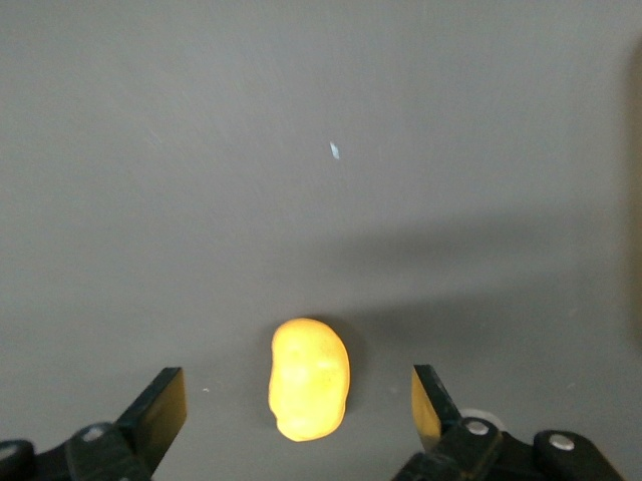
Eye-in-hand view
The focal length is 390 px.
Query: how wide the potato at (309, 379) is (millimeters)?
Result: 60 millimeters
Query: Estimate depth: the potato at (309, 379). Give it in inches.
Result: 10.7 inches
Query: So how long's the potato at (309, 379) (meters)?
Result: 0.087 meters
